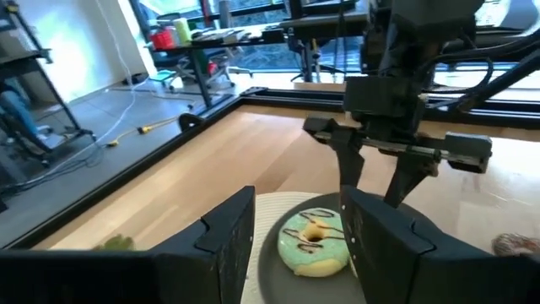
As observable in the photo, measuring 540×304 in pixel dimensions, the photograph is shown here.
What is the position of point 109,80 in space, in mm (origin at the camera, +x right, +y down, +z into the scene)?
(-3179, -1454, 5282)

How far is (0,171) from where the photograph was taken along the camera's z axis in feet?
8.815

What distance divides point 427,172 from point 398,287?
0.231 meters

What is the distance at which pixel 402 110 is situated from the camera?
0.239m

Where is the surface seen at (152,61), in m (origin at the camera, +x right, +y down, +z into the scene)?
(-2.453, -1.920, 5.550)

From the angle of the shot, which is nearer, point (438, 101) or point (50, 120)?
point (438, 101)

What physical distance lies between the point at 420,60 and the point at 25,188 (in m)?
3.596

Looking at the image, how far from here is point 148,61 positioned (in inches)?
216.73

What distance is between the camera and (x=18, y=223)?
2205 mm

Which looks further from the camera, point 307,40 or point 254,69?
point 254,69

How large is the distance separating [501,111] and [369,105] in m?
0.416

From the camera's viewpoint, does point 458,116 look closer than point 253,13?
Yes

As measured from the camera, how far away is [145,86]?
5.449m

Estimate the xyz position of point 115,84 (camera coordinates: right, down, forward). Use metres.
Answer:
(-3.123, -1.415, 5.387)

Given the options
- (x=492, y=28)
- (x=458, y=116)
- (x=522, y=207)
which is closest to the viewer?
(x=522, y=207)

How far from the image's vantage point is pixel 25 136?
2936 mm

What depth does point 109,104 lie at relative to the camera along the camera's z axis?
482.6cm

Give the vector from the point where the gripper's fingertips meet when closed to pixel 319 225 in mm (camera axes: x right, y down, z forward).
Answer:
(43, 60, 197)

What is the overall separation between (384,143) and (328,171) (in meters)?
0.187

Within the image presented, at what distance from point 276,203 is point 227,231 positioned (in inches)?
13.26

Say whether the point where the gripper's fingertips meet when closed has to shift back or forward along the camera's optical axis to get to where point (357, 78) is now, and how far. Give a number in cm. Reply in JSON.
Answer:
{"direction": "forward", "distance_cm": 13.6}

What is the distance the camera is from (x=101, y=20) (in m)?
4.969

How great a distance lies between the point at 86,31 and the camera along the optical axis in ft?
15.698

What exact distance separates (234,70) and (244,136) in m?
4.599

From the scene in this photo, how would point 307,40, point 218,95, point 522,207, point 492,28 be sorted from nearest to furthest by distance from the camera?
point 522,207, point 492,28, point 307,40, point 218,95

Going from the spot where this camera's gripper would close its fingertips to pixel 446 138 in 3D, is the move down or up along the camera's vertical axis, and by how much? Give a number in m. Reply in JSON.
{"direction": "up", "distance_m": 0.034}

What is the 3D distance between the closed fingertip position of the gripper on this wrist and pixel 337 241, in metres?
0.191
